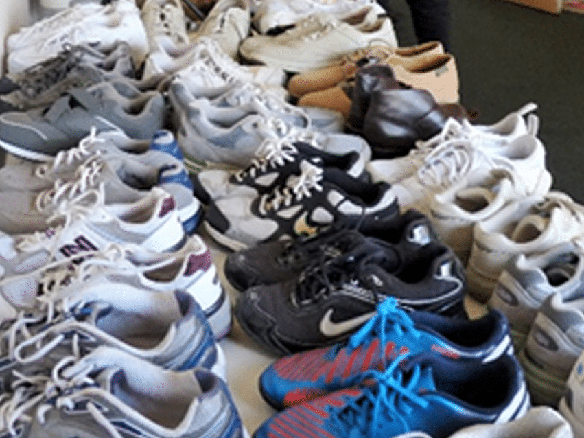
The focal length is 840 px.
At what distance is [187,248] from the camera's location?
0.86 meters

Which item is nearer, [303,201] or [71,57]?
[303,201]

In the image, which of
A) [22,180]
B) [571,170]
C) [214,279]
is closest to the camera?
[214,279]

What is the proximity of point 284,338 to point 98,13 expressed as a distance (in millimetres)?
1004

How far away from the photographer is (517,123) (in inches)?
47.0

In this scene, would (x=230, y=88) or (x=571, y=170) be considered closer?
(x=230, y=88)

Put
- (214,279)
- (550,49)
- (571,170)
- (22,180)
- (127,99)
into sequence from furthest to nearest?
(550,49)
(571,170)
(127,99)
(22,180)
(214,279)

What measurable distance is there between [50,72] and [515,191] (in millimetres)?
758

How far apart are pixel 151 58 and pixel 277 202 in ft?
1.79

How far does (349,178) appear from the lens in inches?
41.4

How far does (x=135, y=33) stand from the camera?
160cm

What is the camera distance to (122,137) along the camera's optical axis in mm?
1153

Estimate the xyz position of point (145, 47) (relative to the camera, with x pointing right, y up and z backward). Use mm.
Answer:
(-280, 328, -1603)

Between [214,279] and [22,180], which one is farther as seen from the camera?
[22,180]

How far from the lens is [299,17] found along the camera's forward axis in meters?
1.74

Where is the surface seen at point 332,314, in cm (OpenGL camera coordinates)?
(4, -9, -83)

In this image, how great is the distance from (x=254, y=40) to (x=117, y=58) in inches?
13.1

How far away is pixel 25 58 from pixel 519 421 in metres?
1.16

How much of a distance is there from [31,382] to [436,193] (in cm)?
58

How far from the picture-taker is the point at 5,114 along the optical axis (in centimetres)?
119

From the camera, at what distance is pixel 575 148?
2754mm

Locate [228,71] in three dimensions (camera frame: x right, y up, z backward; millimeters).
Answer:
(-109, 255, -1447)

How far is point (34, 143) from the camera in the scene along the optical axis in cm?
115
